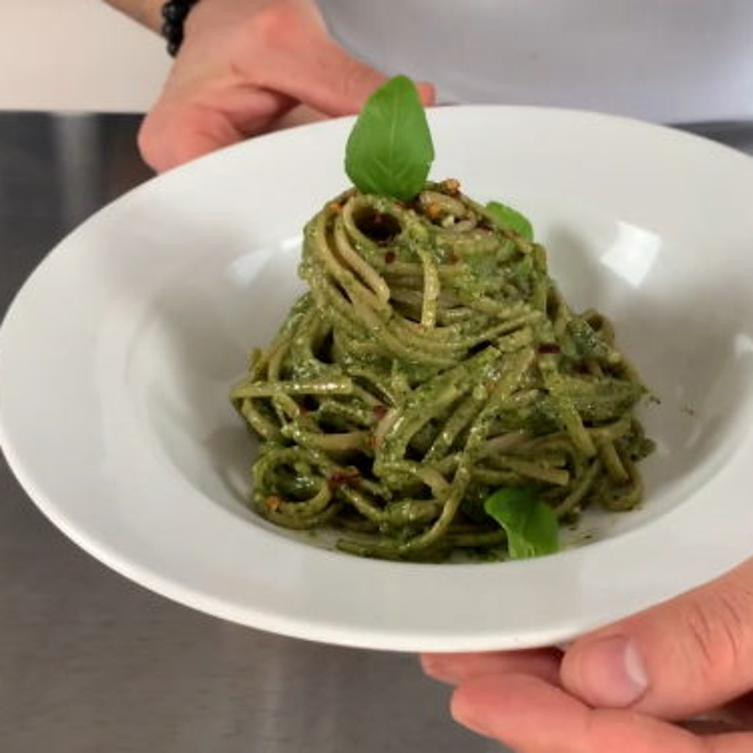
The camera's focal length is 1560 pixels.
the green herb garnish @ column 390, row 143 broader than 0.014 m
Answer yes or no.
Yes
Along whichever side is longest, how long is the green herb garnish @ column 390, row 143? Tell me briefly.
Somewhere around 0.035 m.
